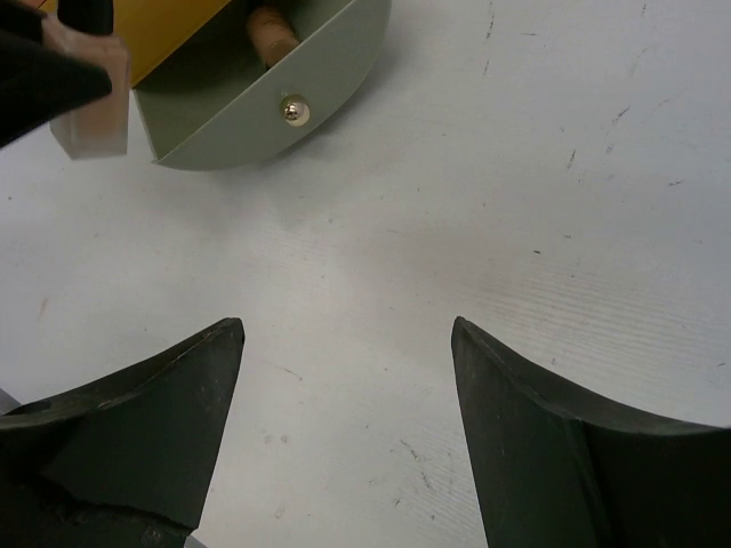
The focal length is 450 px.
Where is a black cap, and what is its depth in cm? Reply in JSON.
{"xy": [89, 23], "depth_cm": 21.8}
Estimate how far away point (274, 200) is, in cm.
40.5
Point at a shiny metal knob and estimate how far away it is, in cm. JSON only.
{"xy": [295, 109], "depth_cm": 33.5}
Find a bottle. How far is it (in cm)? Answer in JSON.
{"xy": [89, 131], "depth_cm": 24.5}
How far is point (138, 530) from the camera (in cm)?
8.3
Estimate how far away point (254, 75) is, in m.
0.421
